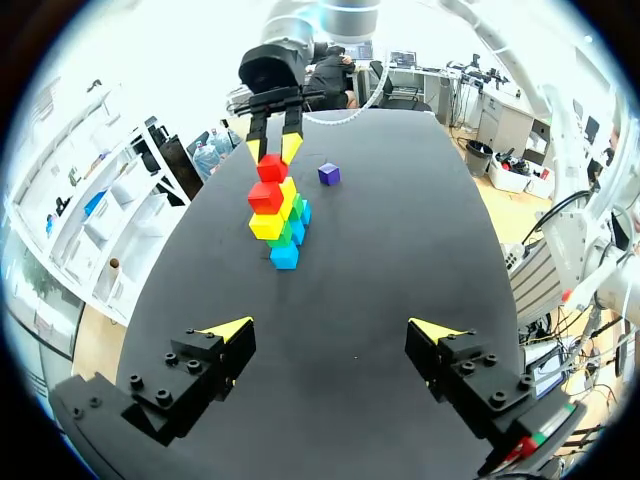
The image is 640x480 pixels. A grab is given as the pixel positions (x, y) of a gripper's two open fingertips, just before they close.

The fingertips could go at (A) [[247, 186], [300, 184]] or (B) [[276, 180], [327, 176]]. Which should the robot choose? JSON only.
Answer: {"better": "A", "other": "finger_hits_object"}

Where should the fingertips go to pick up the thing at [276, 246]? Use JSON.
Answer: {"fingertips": [[238, 204], [298, 179]]}

